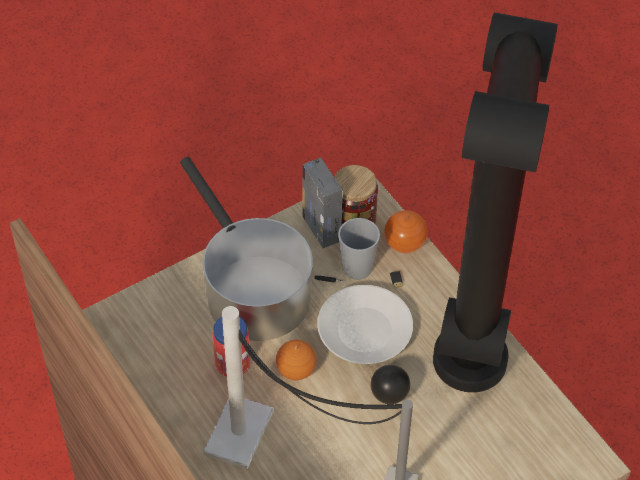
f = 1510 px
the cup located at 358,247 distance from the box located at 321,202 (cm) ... 13
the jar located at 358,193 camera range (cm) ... 283
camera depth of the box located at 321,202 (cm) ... 280
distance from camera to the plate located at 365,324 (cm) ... 279
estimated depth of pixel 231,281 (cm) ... 285
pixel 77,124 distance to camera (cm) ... 428
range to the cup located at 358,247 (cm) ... 286
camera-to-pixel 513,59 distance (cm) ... 242
